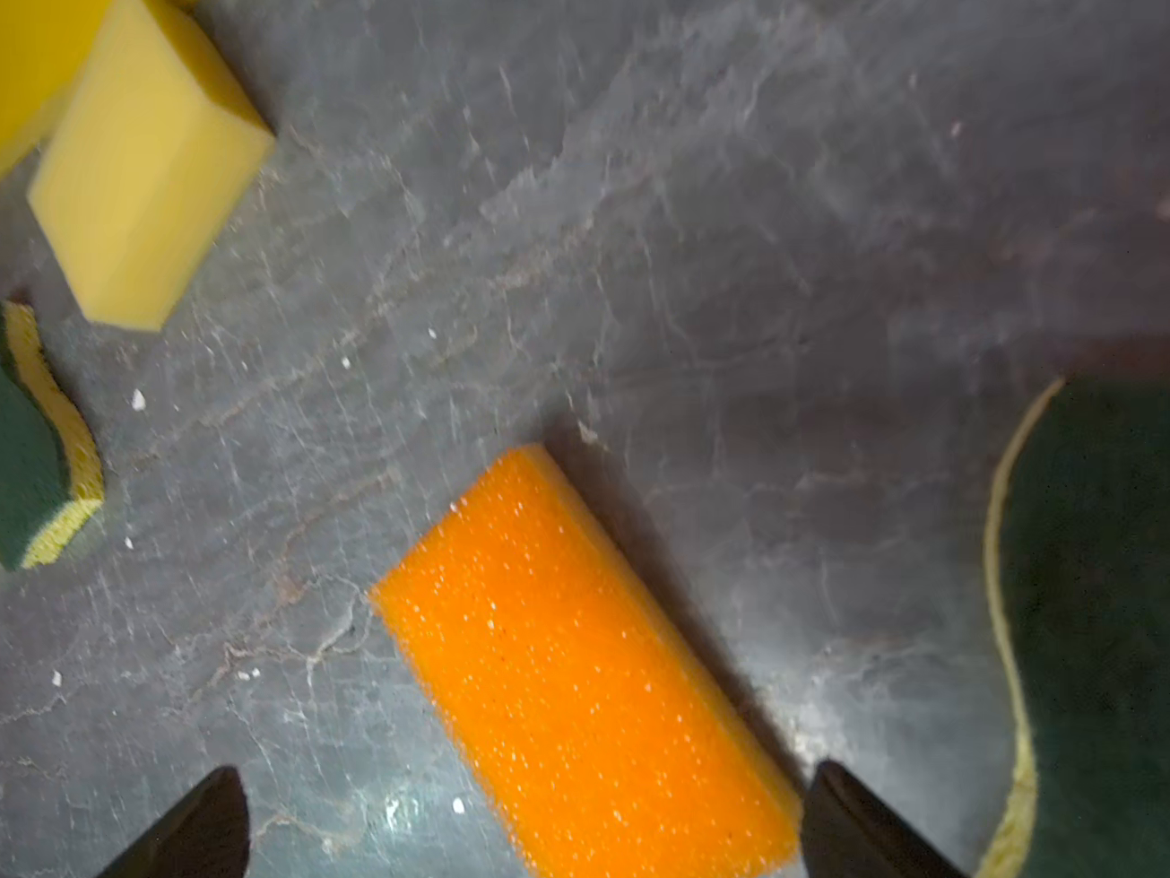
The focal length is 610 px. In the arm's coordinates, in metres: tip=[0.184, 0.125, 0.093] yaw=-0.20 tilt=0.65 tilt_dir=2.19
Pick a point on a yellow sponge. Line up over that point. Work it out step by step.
Yellow sponge: pixel (160, 144)
Going straight down, the gripper lands at: (643, 678)
Offset right in the image ≈ -0.170 m
Offset up in the image ≈ 0.151 m
Image right, in the arm's axes = (cos(yaw), sin(yaw)) = (cos(-0.20), sin(-0.20)) = (0.980, -0.199)
Image up, in the arm's axes = (-sin(yaw), cos(yaw)) = (0.199, 0.980)
Move = offset right × image right + offset up × image up = -0.170 × (0.980, -0.199) + 0.151 × (0.199, 0.980) = (-0.137, 0.182) m
Goal = tip + move = (0.184, 0.125) + (-0.137, 0.182) = (0.047, 0.307) m
Distance to move = √((-0.137)² + 0.182²) = 0.228 m
Lined up before moving (within 0.02 m)? 0.228 ≥ 0.02, so no
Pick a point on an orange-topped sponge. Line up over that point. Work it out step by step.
Orange-topped sponge: pixel (632, 783)
Going straight down, the gripper lands at: (643, 678)
Offset right in the image ≈ -0.002 m
Offset up in the image ≈ -0.025 m
Image right, in the arm's axes = (cos(yaw), sin(yaw)) = (cos(-0.20), sin(-0.20)) = (0.980, -0.199)
Image up, in the arm's axes = (-sin(yaw), cos(yaw)) = (0.199, 0.980)
Move = offset right × image right + offset up × image up = -0.002 × (0.980, -0.199) + (-0.025) × (0.199, 0.980) = (-0.007, -0.024) m
Goal = tip + move = (0.184, 0.125) + (-0.007, -0.024) = (0.177, 0.101) m
Distance to move = √((-0.007)² + (-0.024)²) = 0.025 m
Lined up before moving (within 0.02 m)? 0.025 ≥ 0.02, so no
